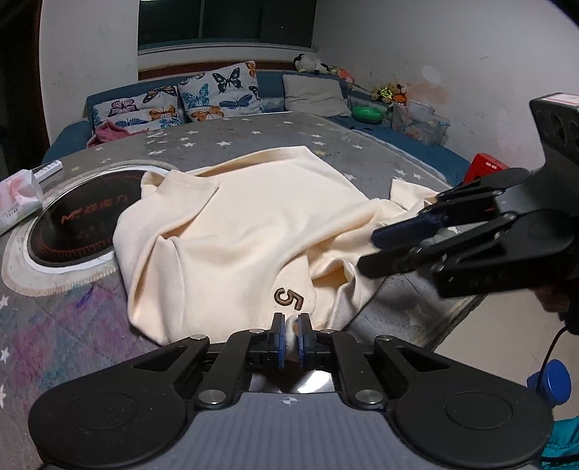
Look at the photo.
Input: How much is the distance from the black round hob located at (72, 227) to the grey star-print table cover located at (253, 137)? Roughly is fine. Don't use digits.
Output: Fifteen inches.
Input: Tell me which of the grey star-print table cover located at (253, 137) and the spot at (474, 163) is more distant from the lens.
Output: The spot at (474, 163).
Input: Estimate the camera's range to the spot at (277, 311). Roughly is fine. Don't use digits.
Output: Seven inches.
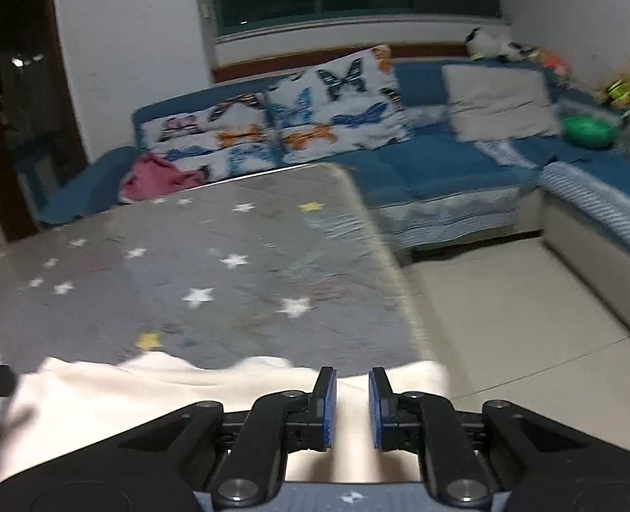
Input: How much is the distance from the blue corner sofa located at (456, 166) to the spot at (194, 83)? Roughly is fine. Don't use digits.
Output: Fifty-two inches.
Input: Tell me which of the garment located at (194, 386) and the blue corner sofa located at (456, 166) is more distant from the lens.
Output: The blue corner sofa.
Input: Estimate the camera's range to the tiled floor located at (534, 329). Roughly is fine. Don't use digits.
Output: Forty-one inches.
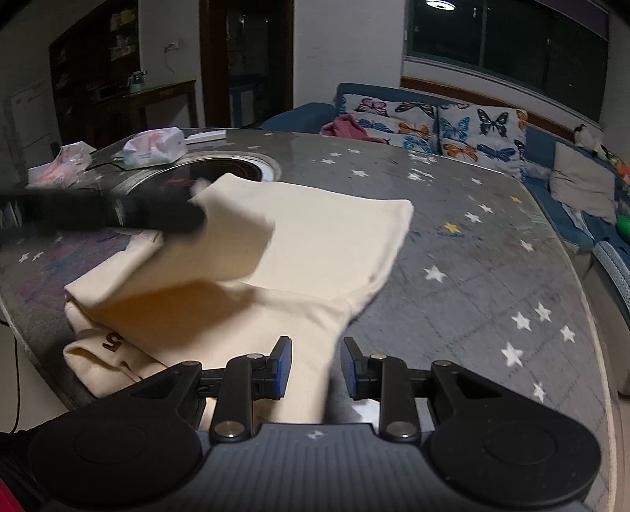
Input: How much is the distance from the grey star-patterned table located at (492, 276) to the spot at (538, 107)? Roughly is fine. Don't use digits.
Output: Ninety-eight inches.
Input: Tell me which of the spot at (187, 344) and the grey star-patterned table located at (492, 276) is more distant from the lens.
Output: The grey star-patterned table located at (492, 276).
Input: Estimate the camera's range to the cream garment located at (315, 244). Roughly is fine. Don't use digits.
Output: Eleven inches.
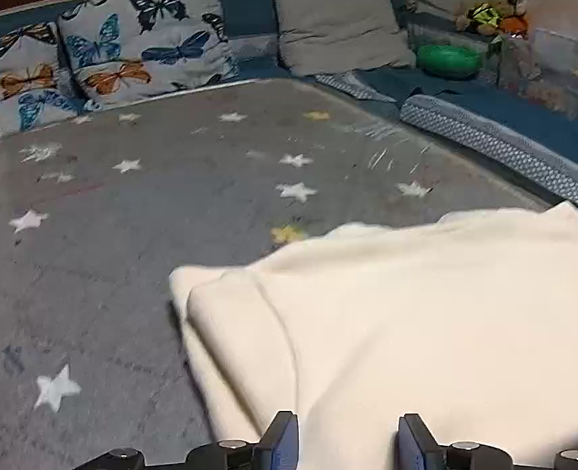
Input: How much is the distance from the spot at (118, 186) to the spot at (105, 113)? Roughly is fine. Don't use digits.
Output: Seven inches.
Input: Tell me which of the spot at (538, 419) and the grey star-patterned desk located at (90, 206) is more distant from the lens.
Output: The grey star-patterned desk located at (90, 206).
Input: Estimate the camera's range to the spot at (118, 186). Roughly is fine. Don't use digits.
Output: Fourteen inches.
